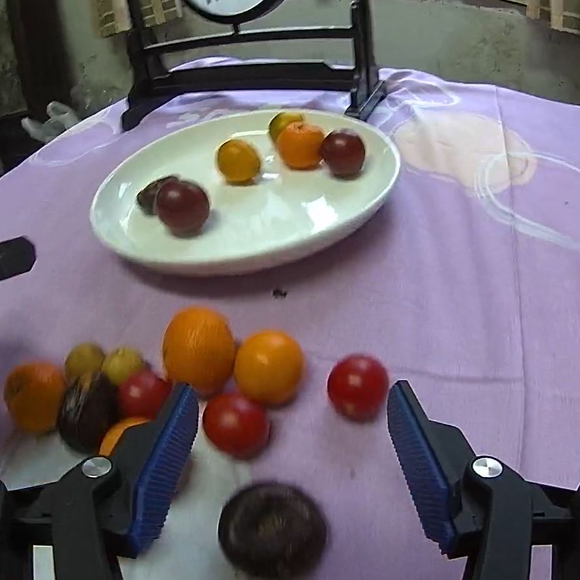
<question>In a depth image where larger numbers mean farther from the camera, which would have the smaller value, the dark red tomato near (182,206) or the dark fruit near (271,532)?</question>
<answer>the dark fruit</answer>
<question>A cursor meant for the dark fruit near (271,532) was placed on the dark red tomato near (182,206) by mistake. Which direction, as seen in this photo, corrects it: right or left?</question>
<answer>right</answer>
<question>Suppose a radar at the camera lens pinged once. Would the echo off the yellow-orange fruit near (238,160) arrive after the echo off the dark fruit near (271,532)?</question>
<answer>yes</answer>
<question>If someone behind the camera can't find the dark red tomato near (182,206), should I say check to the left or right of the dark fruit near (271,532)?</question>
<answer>left</answer>
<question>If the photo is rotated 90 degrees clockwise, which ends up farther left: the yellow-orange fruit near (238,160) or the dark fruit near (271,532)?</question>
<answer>the dark fruit</answer>
